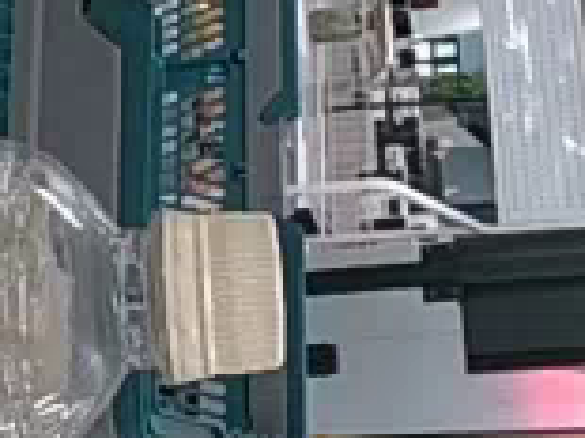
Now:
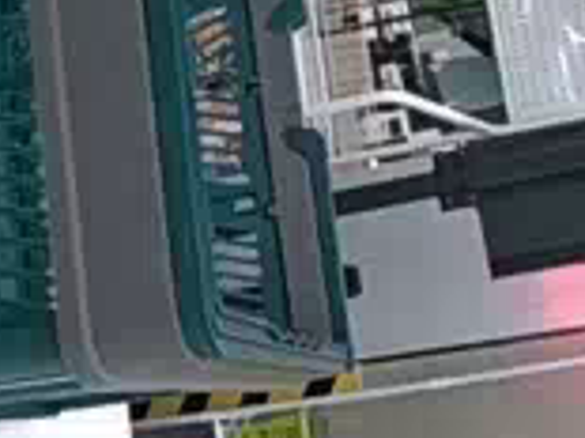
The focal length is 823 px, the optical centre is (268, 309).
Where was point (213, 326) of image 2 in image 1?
[148, 427]
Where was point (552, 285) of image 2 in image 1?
[527, 385]
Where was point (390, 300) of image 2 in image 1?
[365, 382]
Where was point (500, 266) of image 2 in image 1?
[476, 362]
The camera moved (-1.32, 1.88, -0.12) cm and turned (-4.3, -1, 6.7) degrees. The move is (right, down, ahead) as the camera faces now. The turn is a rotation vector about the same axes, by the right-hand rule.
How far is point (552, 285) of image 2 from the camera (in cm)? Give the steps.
Match in image 1: (527, 385)
Lens distortion: small
Without the rotation = (527, 385) rotated by (4.3, 1, -6.7) degrees = (546, 292)
Parallax in y = 292 - 285 = 7 px, too small to triangulate
Estimated depth ≈ 221.3 cm
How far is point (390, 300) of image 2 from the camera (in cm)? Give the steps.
Match in image 1: (365, 382)
Lens distortion: small
Without the rotation = (365, 382) rotated by (4.3, 1, -6.7) degrees = (383, 308)
Parallax in y = 308 - 300 = 8 px, too small to triangulate
Estimated depth ≈ 233.8 cm
